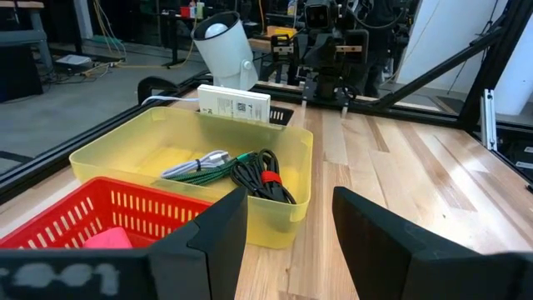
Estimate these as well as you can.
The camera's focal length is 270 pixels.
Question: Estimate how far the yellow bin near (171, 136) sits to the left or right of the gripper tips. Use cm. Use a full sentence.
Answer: The lateral move that lines the hand up with the yellow bin near (171, 136) is 17.3 cm left.

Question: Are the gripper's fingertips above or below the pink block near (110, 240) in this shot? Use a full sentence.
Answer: The gripper's fingertips appear above the pink block near (110, 240) in the shot.

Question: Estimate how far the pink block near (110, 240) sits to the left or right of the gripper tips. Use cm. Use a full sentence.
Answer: The lateral move that lines the hand up with the pink block near (110, 240) is 14.5 cm left.

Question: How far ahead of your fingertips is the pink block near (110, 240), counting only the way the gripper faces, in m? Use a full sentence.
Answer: Depth-wise, along the approach, the pink block near (110, 240) lies in front of the fingers by 0.091 m.

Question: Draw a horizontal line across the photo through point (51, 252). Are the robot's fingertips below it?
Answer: No.

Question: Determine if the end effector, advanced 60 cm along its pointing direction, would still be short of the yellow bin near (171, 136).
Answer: No

